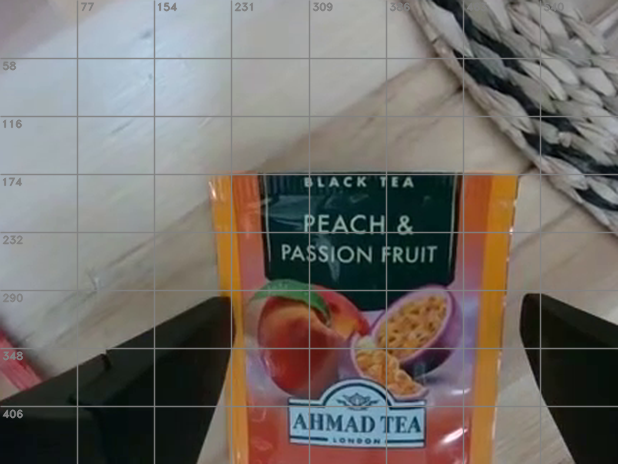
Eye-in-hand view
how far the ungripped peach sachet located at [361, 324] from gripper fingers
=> 10 mm
